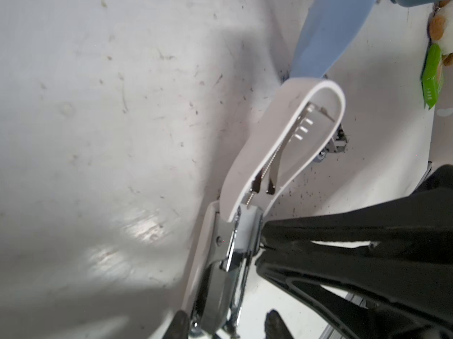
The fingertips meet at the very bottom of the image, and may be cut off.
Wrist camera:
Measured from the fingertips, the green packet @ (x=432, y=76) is 18 inches away.
